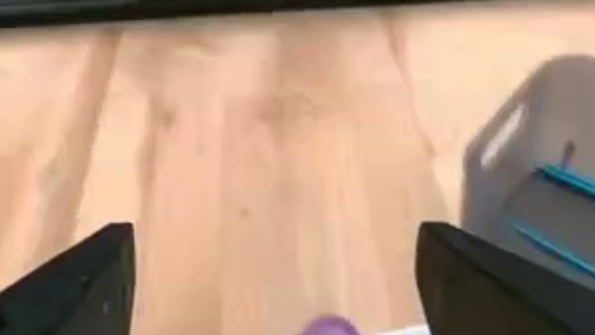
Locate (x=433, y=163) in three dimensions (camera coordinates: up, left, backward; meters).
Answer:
(0.003, -0.090, -0.451)

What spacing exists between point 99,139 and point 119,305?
39.9 centimetres

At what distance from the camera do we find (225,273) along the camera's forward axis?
381 mm

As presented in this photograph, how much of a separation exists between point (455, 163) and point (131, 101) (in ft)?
0.816

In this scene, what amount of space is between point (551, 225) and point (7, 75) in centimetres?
43.5

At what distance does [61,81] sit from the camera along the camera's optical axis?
523 millimetres

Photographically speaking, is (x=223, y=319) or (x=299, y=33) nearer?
(x=223, y=319)

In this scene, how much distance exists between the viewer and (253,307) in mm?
364

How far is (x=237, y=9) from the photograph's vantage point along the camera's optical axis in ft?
1.961

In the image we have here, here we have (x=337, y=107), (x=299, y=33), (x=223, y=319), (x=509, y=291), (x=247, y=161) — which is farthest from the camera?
(x=299, y=33)

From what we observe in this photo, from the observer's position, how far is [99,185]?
43.3 centimetres

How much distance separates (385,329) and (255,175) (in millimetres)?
140

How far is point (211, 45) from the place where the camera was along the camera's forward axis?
1.836 ft

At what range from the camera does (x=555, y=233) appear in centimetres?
40.1

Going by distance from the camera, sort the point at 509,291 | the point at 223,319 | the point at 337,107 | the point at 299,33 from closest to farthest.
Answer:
the point at 509,291 → the point at 223,319 → the point at 337,107 → the point at 299,33

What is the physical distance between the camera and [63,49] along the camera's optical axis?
0.560m

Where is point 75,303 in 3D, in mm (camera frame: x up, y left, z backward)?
(-16, 26, -72)

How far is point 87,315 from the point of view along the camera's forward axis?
0.248 feet

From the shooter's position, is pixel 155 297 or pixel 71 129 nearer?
pixel 155 297

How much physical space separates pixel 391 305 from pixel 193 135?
0.193 meters

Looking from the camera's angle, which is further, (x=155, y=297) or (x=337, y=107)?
(x=337, y=107)

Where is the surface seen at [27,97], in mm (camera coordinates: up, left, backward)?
(58, 225, -507)
